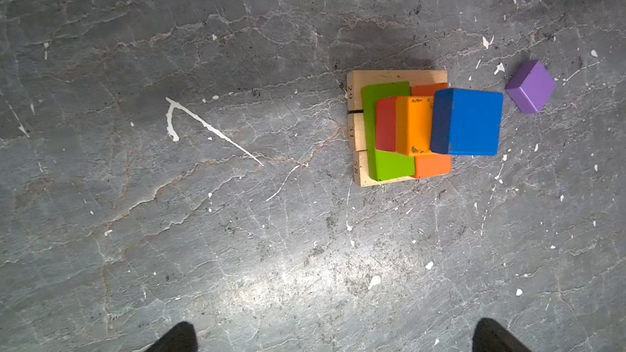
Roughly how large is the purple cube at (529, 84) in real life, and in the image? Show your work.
Actual span ≈ 3.5 cm
Opposite edges: (518, 69), (544, 104)
Span in pixels = √((544 - 518)² + (104 - 69)²) = 44 px
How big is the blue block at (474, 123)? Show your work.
Actual span ≈ 3.3 cm
Opposite edges: (432, 119), (499, 126)
Span in pixels = √((499 - 432)² + (126 - 119)²) = 67 px
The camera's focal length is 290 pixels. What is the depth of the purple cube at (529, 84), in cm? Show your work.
Distance = focal length × actual span / span in pixels = 290 × 3.5 / 44 = 23.1 cm
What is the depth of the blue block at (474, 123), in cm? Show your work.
Distance = focal length × actual span / span in pixels = 290 × 3.3 / 67 = 14.3 cm
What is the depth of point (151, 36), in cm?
17.4
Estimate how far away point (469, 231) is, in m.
0.262
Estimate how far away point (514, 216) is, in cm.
27.5
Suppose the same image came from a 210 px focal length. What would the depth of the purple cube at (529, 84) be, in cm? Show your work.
Distance = focal length × actual span / span in pixels = 210 × 3.5 / 44 = 16.7 cm
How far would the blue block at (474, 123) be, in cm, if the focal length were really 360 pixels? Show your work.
Distance = focal length × actual span / span in pixels = 360 × 3.3 / 67 = 17.7 cm
